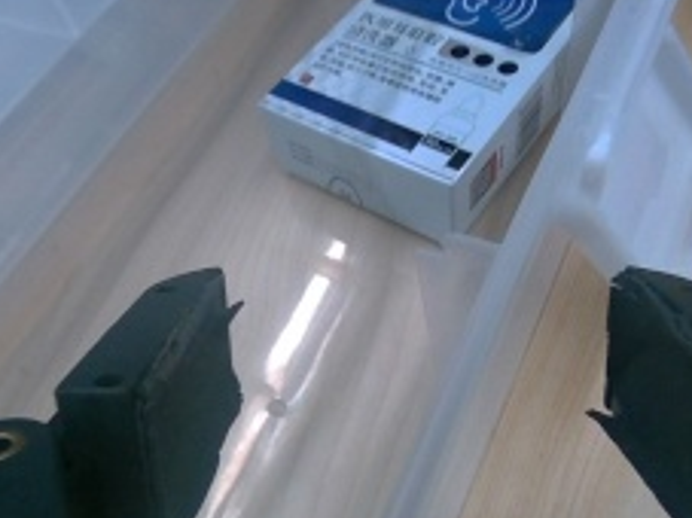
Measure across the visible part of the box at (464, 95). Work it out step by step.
Actual span ≈ 8.9 cm
Edge pixels: (352, 11), (528, 143)
Apparent span = √((528 - 352)² + (143 - 11)²) = 220 px
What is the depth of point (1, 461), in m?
0.069
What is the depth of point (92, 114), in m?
0.315
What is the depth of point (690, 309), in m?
0.090
